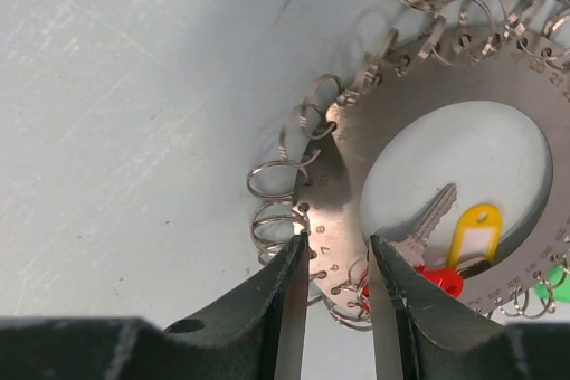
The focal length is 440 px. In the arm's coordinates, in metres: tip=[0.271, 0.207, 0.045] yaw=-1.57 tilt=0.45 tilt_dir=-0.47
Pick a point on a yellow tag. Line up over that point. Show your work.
Yellow tag: pixel (476, 237)
Going straight down, the gripper lands at: (322, 202)
Gap right in the picture ≈ 0.071 m
Gap up in the picture ≈ -0.029 m
Picture right, in the arm's axes = (cos(yaw), sin(yaw)) = (cos(-1.57), sin(-1.57)) = (0.001, -1.000)
Picture up, in the arm's axes = (-sin(yaw), cos(yaw)) = (1.000, 0.001)
Move = gap right × picture right + gap up × picture up = 0.071 × (0.001, -1.000) + (-0.029) × (1.000, 0.001) = (-0.029, -0.071) m
New position = tip + move = (0.271, 0.207) + (-0.029, -0.071) = (0.242, 0.136) m
Distance to move = √((-0.029)² + (-0.071)²) = 0.077 m
Lined up to begin with (within 0.02 m)? 0.077 ≥ 0.02, so no
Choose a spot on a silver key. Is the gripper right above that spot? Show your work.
Silver key: pixel (411, 248)
Going straight down, the gripper lands at: (322, 202)
Gap right in the picture ≈ 0.039 m
Gap up in the picture ≈ -0.029 m
Picture right, in the arm's axes = (cos(yaw), sin(yaw)) = (cos(-1.57), sin(-1.57)) = (0.001, -1.000)
Picture up, in the arm's axes = (-sin(yaw), cos(yaw)) = (1.000, 0.001)
Move = gap right × picture right + gap up × picture up = 0.039 × (0.001, -1.000) + (-0.029) × (1.000, 0.001) = (-0.029, -0.039) m
New position = tip + move = (0.271, 0.207) + (-0.029, -0.039) = (0.242, 0.168) m
Distance to move = √((-0.029)² + (-0.039)²) = 0.049 m
Lined up (within 0.02 m)? 0.049 ≥ 0.02, so no
